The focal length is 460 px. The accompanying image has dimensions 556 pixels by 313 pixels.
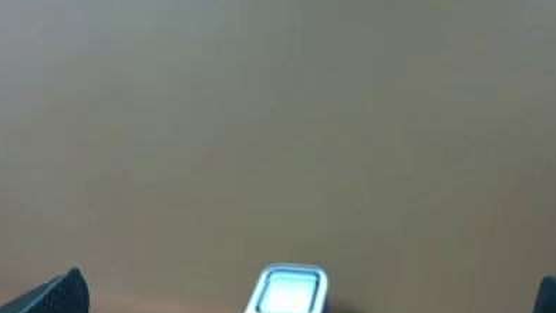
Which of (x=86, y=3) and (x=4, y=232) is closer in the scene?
(x=86, y=3)

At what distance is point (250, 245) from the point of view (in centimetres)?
68.9

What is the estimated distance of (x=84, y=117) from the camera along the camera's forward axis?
750 mm

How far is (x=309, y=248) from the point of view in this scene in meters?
0.661

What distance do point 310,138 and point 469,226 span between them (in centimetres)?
23.9

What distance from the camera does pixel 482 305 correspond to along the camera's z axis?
1.944ft

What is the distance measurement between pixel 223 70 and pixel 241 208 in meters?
0.201

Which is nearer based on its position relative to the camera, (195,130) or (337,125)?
(337,125)

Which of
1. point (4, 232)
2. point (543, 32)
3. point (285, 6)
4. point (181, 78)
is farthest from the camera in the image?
point (4, 232)

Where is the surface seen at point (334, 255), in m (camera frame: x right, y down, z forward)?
(0.081, 0.137, 0.650)

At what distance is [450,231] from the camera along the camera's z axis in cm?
59.3

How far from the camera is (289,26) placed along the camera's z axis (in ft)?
2.042

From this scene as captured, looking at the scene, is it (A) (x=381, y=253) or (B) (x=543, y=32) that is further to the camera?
(A) (x=381, y=253)

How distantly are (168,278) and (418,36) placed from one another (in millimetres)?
517

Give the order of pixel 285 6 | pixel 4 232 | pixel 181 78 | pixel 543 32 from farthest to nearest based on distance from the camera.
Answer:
pixel 4 232 > pixel 181 78 > pixel 285 6 > pixel 543 32

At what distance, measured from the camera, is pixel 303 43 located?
2.032ft

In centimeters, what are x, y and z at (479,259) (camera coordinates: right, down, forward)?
(26.2, 13.3, 58.6)

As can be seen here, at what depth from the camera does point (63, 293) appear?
0.296 feet

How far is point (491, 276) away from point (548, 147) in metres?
0.180

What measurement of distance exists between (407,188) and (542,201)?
0.165m

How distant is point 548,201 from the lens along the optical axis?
54.9 cm

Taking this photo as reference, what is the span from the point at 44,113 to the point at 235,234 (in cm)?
37.6

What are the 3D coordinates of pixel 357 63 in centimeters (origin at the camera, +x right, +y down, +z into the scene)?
(10.7, -12.4, 60.1)
